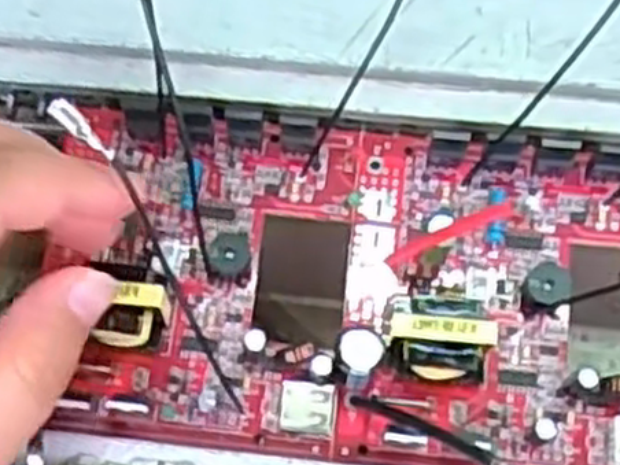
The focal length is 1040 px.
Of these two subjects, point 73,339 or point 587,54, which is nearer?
point 73,339

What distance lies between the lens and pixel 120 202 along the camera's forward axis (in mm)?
232

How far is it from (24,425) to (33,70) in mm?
129

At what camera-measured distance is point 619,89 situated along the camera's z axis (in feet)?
0.963

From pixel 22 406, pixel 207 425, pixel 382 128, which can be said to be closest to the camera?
pixel 22 406

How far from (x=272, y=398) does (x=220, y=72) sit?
0.312ft

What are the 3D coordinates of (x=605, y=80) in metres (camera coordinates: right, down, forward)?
(0.081, -0.042, 0.293)

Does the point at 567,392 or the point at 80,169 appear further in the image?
the point at 567,392

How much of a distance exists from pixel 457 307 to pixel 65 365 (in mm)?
102

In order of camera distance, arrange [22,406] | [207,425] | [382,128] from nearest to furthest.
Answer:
[22,406], [207,425], [382,128]

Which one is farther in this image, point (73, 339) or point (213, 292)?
point (213, 292)

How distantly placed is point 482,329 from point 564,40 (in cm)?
9.1

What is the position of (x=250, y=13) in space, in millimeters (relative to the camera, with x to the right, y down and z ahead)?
(-17, -63, 300)

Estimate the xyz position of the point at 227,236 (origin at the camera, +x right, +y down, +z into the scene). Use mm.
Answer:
(-23, 1, 286)

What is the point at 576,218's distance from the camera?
11.56 inches

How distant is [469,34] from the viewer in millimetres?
299

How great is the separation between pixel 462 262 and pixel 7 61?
14.3cm

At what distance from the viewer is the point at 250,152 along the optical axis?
30.0cm

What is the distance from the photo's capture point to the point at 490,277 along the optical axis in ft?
0.943

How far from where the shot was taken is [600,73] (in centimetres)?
29.4

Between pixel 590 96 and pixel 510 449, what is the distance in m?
0.100

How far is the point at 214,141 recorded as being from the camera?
29.8 cm

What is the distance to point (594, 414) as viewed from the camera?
275 mm
